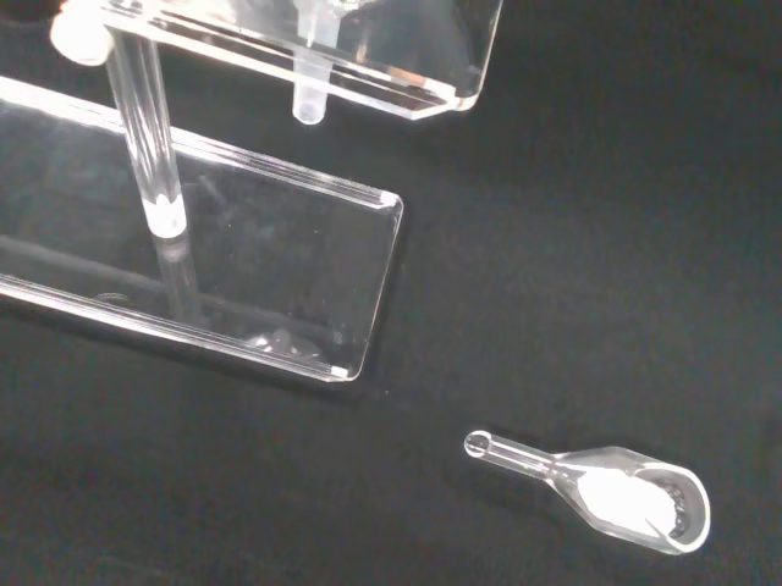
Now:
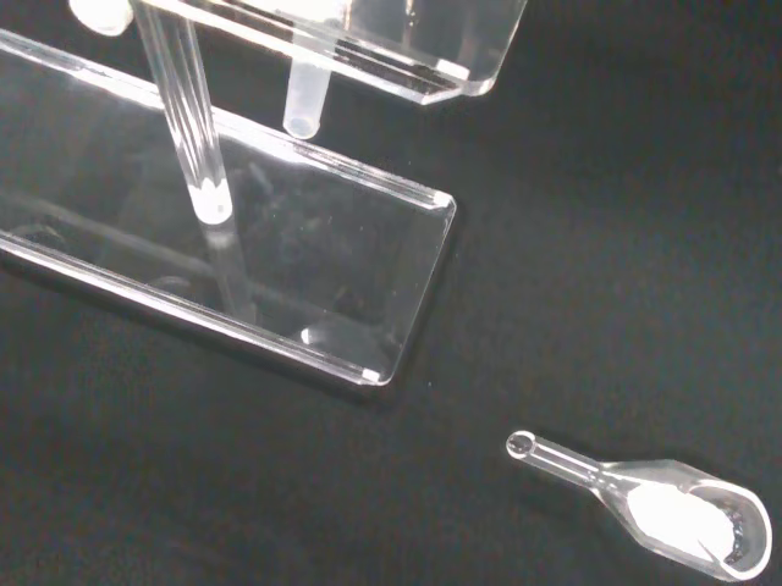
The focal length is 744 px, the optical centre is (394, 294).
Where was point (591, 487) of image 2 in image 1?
[546, 478]
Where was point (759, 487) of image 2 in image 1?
[695, 467]
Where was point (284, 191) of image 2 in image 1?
[236, 201]
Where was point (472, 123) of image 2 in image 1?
[415, 133]
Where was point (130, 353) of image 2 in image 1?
[86, 370]
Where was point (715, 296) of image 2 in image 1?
[646, 291]
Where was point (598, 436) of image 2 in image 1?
[548, 427]
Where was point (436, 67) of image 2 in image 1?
[425, 86]
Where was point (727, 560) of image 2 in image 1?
[672, 535]
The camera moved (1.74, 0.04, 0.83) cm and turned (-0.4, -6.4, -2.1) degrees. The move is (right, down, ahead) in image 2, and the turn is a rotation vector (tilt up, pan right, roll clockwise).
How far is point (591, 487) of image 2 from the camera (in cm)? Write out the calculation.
Same point in image 1: (546, 478)
Lens distortion: small
Corrected for the turn = (546, 478) rotated by (0.4, 6.4, 2.1) degrees = (628, 485)
Shift in x = 628 − 591 = 37 px
Pixels from centre = 628 − 394 = 234 px
Depth = (focal length × move right − pixels from centre × move ahead) / shift = (744 × 1.74 − 234 × 0.83) / 37 = (1294.56 − 194.22) / 37 = 1100.34 / 37 = 29.7 cm
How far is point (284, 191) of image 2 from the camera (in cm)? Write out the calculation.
Same point in image 1: (236, 201)
Lens distortion: small
Corrected for the turn = (236, 201) rotated by (0.4, 6.4, 2.1) degrees = (325, 193)
Shift in x = 325 − 284 = 41 px
Pixels from centre = 325 − 394 = -69 px
Depth = (focal length × move right − pixels from centre × move ahead) / shift = (744 × 1.74 − (-69) × 0.83) / 41 = (1294.56 − (-57.27)) / 41 = 1351.83 / 41 = 33.0 cm
